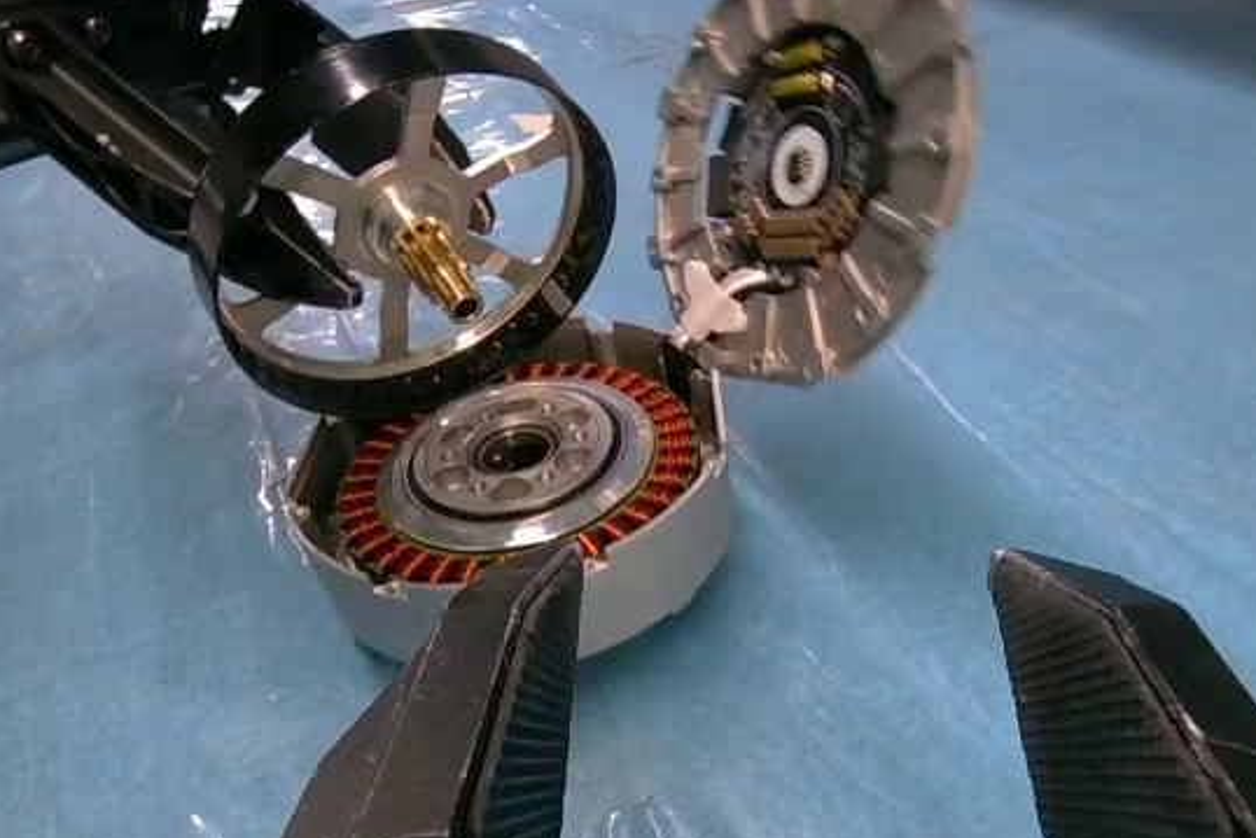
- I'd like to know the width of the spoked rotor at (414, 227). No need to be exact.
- Just about 80 mm.
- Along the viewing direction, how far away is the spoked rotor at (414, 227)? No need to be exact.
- About 170 mm from the camera.
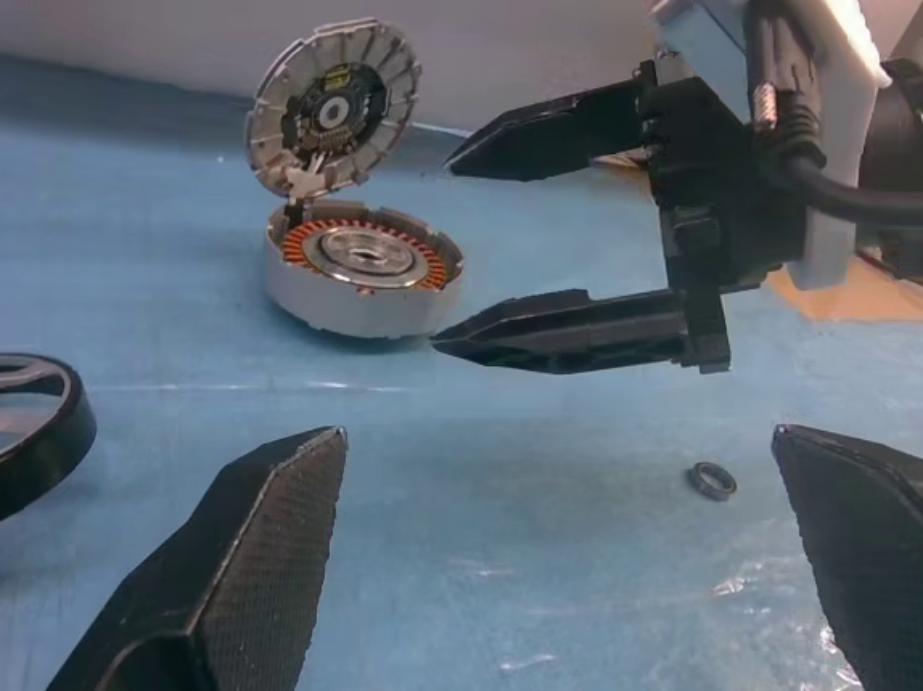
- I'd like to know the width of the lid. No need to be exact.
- Just about 91 mm.
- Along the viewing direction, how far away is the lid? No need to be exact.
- About 286 mm from the camera.
